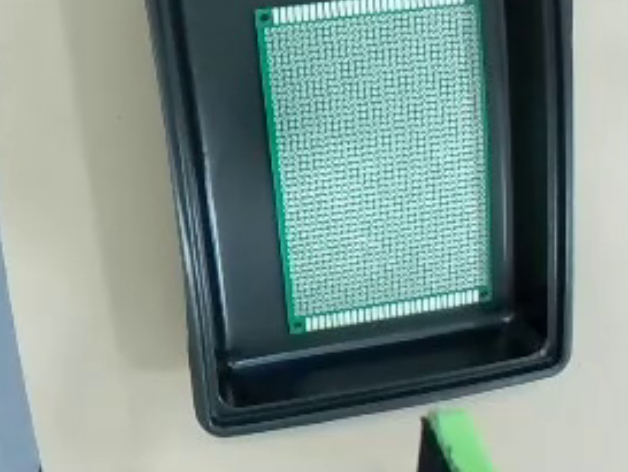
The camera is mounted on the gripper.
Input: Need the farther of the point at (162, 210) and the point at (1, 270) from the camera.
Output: The point at (1, 270)
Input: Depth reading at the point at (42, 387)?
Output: About 30.4 centimetres
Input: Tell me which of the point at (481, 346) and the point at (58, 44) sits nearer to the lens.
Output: The point at (58, 44)
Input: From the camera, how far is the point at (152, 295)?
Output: About 29.9 centimetres
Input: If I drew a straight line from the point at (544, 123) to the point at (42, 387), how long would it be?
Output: About 20.9 centimetres
